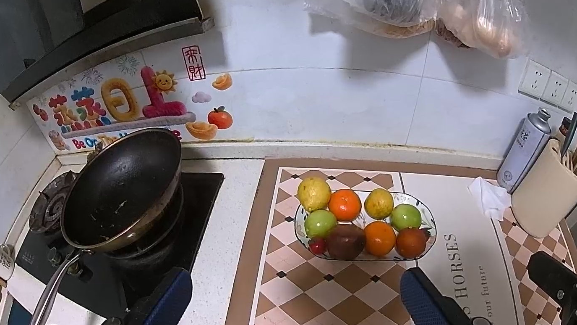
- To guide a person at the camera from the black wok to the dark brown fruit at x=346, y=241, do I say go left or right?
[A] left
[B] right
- B
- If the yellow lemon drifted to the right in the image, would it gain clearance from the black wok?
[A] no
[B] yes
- B
